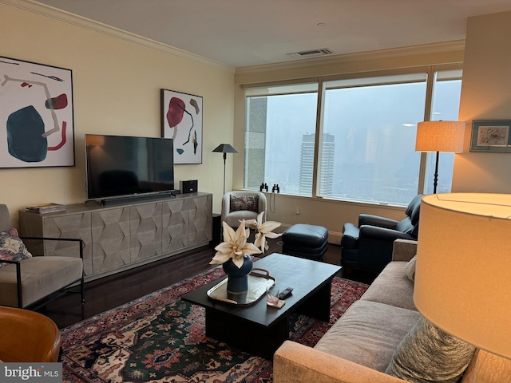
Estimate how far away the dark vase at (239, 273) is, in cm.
244.3
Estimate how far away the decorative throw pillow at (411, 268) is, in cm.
264.5
